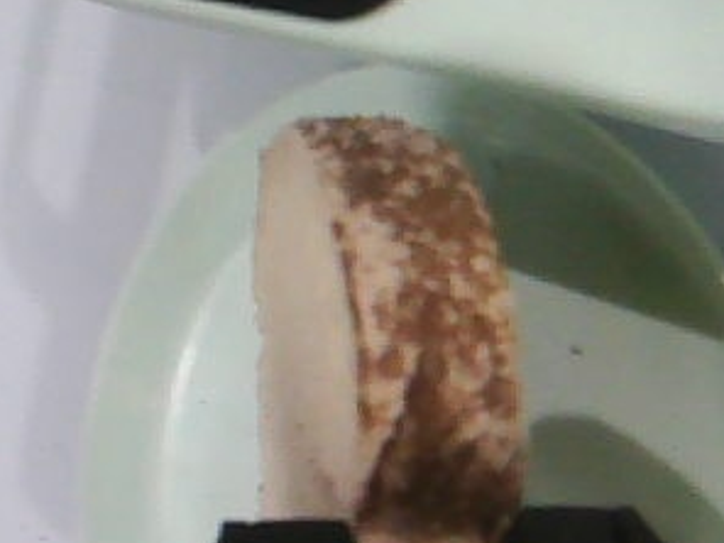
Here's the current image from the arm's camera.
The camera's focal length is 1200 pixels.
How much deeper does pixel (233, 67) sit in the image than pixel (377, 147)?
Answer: 17.6 centimeters, approximately.
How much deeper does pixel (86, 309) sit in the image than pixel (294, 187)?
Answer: 20.1 centimeters, approximately.
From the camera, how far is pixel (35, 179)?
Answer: Roughly 36.4 centimeters from the viewpoint.
